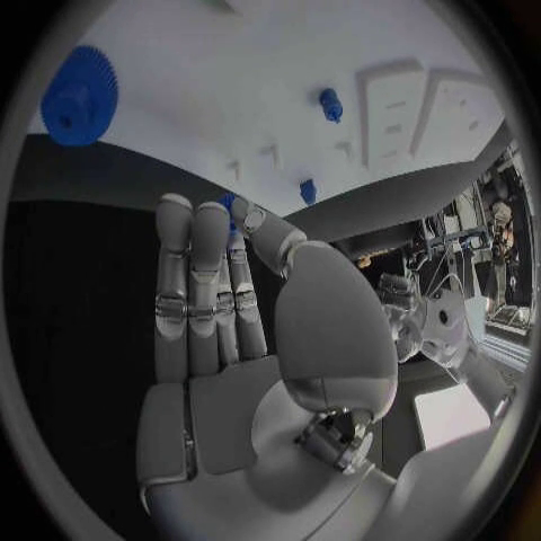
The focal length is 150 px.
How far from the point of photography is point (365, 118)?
8.6cm

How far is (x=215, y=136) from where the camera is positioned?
10.1 centimetres

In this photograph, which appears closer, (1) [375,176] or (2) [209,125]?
(2) [209,125]

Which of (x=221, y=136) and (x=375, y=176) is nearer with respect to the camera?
(x=221, y=136)

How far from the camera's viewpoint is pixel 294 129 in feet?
0.35

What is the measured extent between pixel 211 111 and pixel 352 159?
0.15 m

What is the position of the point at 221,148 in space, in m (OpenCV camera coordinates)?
(-0.039, -0.086, 0.114)

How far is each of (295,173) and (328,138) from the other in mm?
54

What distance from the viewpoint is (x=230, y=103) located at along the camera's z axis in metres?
0.08

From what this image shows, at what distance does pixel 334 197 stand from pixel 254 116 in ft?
0.66

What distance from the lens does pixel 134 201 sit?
0.14 meters

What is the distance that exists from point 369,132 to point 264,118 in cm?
9.4

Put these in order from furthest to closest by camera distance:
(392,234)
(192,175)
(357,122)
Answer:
(392,234) > (192,175) > (357,122)

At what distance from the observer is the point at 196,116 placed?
3.14 inches

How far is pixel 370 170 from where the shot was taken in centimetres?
15.6

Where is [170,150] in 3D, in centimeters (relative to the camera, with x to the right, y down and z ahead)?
(-8.2, -8.2, 9.9)

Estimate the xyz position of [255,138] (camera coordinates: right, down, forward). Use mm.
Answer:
(-9, -90, 110)

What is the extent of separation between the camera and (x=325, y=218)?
335mm

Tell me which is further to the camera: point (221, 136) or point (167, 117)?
point (221, 136)

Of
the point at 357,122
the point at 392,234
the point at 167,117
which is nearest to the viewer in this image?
the point at 167,117

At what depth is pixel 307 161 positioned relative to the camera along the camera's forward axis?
5.74 inches

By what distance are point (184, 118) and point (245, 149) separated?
0.06 m

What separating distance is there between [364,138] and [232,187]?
0.15 m
